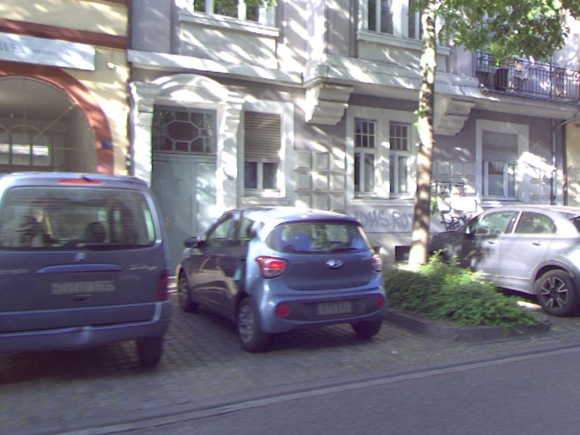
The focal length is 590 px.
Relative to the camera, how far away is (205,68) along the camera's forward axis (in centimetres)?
1239

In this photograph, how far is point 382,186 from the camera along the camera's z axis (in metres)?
14.5

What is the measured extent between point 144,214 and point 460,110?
11.2m

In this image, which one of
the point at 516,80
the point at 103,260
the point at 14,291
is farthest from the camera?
the point at 516,80

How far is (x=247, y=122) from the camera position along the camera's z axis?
1303 centimetres

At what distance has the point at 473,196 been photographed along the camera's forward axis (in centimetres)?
1588

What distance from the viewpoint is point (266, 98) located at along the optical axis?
13.0 metres

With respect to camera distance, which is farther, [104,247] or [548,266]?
[548,266]

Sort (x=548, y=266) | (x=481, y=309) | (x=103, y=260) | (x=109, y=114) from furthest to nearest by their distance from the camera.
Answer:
(x=109, y=114) → (x=548, y=266) → (x=481, y=309) → (x=103, y=260)

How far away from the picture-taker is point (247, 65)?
12.7 metres

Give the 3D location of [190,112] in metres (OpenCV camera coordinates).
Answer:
(-2.39, -2.44, 14.33)

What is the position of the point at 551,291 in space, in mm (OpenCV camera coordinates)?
(3877, 1044, 8462)

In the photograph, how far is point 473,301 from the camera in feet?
23.9

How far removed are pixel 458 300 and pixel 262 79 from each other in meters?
7.36

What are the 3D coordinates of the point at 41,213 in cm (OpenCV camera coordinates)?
(-211, -4, 517)

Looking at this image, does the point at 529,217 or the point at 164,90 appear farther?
the point at 164,90

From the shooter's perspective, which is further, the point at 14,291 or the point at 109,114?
the point at 109,114

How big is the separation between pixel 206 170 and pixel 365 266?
6825 millimetres

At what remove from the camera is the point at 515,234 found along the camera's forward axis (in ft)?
29.6

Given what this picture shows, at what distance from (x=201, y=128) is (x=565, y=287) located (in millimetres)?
8570

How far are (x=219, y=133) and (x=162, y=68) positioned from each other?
5.52 feet

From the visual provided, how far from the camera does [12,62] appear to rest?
10816 millimetres

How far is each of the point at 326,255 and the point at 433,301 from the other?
225cm
